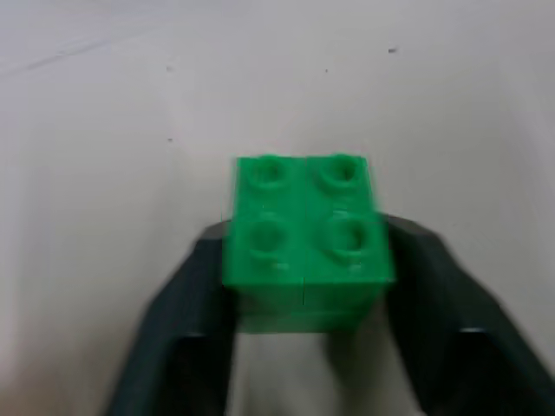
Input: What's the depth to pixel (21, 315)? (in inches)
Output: 3.8 inches from the camera.
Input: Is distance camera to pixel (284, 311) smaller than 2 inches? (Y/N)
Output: N.
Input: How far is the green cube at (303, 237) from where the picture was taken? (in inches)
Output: 2.8 inches from the camera.
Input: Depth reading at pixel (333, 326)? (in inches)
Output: It's roughly 3.4 inches from the lens.
